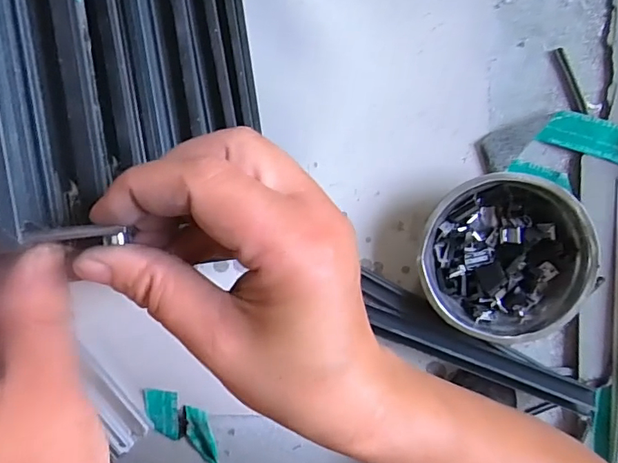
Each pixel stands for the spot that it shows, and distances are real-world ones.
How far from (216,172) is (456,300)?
18.06 inches

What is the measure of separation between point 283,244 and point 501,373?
453 mm

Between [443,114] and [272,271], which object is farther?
[443,114]

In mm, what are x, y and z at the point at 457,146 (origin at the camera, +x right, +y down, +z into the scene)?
(175, -100, 557)

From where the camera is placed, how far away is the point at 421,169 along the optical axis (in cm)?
56.7

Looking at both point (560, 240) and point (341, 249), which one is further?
point (560, 240)

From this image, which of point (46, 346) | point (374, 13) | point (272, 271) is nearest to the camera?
point (272, 271)

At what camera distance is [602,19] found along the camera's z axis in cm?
51.7

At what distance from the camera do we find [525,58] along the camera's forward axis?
0.54 m

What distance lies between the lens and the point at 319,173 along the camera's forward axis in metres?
0.57

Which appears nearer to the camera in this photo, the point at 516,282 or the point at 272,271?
the point at 272,271

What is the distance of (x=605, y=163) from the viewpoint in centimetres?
52.3

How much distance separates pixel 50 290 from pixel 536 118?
0.52 m

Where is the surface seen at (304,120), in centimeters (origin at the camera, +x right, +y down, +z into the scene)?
(-0.5, -13.2, 57.5)

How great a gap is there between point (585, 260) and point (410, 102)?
0.862ft

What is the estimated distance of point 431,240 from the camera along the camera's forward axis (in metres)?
0.53

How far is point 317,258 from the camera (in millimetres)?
156

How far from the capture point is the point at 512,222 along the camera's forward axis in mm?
530

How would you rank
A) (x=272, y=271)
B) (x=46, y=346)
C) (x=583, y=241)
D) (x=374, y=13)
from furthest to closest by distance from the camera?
(x=374, y=13) > (x=583, y=241) > (x=46, y=346) > (x=272, y=271)

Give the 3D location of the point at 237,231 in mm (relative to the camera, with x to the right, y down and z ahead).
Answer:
(-22, 0, 153)

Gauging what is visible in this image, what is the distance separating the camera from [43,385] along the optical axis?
18.5 cm

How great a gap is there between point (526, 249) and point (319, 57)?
32.1 cm

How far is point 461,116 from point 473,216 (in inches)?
4.71
